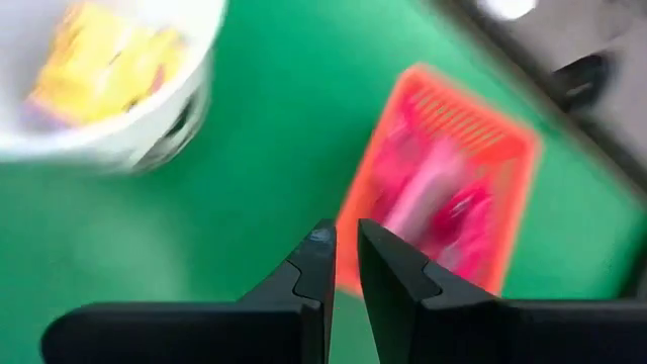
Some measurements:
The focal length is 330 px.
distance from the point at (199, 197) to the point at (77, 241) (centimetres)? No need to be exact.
About 8 centimetres.

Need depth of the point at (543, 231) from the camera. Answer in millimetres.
About 296 millimetres.

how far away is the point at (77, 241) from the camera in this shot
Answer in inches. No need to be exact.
About 8 inches.

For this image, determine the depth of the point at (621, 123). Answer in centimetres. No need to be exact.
About 33 centimetres.

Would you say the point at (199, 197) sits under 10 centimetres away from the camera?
No.

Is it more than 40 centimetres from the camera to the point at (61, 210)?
No.

